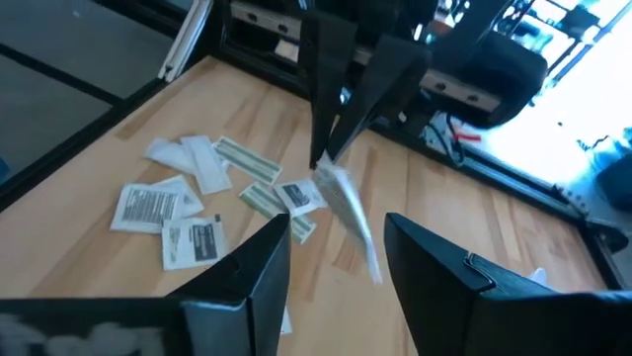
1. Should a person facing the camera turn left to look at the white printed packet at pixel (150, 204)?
no
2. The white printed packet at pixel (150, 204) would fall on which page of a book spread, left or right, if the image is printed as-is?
left
